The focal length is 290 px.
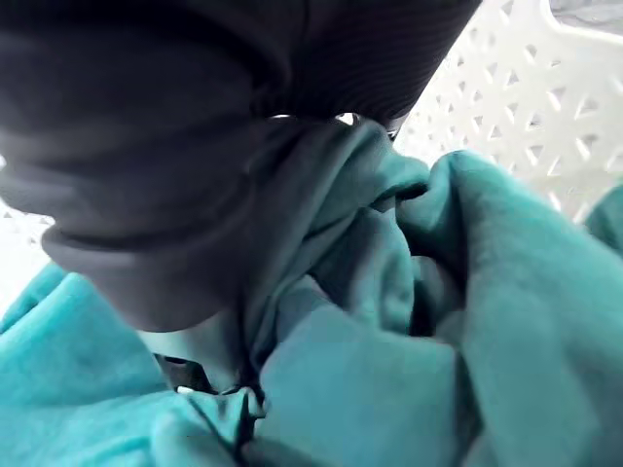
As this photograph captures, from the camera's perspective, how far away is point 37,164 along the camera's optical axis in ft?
0.144

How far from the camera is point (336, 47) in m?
0.064

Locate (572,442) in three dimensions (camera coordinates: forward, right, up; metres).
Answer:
(0.044, 0.041, -0.030)

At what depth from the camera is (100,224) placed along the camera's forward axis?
2.01 inches

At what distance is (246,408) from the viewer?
0.221ft

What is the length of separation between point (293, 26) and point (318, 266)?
0.050m

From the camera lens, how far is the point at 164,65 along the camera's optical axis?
42 millimetres

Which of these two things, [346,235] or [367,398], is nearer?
[367,398]

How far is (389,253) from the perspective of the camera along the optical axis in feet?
0.232

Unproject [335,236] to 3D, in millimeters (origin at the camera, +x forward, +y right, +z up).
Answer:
(76, 8, 2)

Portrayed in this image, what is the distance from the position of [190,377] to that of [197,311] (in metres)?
0.020

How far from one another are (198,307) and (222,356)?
0.048 ft

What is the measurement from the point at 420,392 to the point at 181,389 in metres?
0.056

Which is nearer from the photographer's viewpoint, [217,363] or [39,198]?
[39,198]

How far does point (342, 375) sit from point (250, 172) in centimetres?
4.5

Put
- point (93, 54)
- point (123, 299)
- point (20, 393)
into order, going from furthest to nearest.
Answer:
point (20, 393) → point (123, 299) → point (93, 54)

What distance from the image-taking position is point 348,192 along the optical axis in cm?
7.7

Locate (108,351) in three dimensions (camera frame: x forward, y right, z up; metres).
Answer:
(0.083, -0.055, -0.030)

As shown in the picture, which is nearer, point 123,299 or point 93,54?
point 93,54

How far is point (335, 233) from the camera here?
7.6 cm

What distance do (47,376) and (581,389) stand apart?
0.394 feet

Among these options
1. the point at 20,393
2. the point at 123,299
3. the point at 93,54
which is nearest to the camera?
the point at 93,54

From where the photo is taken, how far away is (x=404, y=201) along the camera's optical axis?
8.4 centimetres
